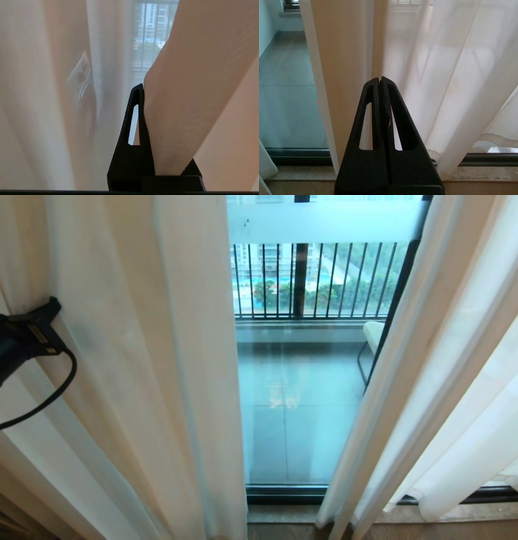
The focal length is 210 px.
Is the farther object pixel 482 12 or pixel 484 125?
pixel 484 125

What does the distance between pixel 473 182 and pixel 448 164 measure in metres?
0.234

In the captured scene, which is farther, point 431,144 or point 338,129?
point 431,144

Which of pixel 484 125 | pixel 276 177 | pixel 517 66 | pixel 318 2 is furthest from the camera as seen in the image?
pixel 276 177

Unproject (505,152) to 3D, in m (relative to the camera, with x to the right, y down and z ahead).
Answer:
(0.670, 0.317, 1.274)

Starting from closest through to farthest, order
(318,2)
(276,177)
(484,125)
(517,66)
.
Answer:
(318,2), (517,66), (484,125), (276,177)

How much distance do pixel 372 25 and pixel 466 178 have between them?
1026 mm

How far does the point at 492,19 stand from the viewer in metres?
0.590

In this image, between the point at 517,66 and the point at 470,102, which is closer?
the point at 517,66

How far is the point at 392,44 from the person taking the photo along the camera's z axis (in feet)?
1.881

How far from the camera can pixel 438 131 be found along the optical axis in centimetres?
101.0

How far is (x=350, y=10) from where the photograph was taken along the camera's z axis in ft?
1.360

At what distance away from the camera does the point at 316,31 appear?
0.430m

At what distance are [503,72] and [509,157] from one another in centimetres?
83.4

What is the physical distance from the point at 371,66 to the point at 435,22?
0.705 feet

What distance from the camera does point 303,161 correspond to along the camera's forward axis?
1.056 m

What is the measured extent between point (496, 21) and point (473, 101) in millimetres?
297

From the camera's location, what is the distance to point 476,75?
0.731 m

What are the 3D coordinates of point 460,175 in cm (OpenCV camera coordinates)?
(38.3, 41.6, 116.4)

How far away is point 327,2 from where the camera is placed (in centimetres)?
40.3

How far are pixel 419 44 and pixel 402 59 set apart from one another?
6.5cm

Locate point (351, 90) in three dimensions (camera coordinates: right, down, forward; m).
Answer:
(-0.108, -0.019, 0.579)

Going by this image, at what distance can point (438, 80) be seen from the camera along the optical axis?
73.0 cm
